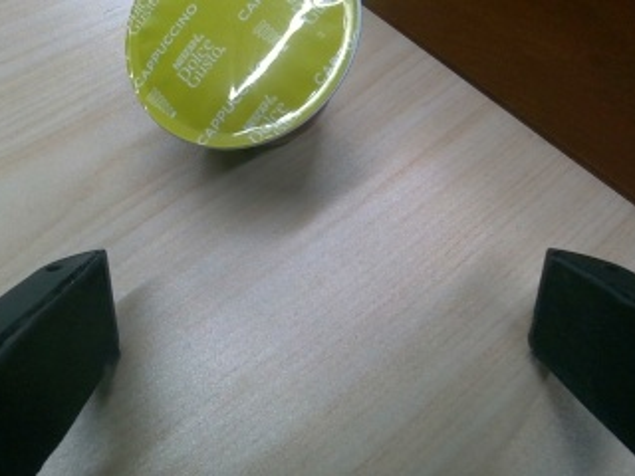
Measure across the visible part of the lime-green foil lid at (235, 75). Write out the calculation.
Real size ≈ 4.9 cm
Edge pixels: (129, 75), (344, 75)
Apparent size = 344 - 129 = 215 px
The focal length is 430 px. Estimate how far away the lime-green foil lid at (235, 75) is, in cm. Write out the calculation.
Distance from the camera = focal length * real size / apparent size = 430 * 4.9 / 215 = 9.8 cm
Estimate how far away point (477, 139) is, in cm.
12.4
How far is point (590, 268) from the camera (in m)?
0.075
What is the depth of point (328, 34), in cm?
8.8
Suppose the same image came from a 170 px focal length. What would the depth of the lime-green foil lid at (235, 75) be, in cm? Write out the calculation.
Distance from the camera = focal length * real size / apparent size = 170 * 4.9 / 215 = 3.9 cm
